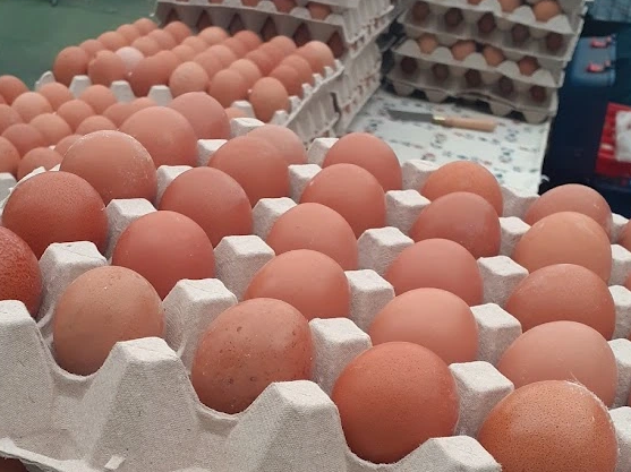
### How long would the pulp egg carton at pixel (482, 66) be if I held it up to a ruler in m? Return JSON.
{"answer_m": 0.28}

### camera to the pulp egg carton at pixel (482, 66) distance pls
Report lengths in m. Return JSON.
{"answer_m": 2.01}

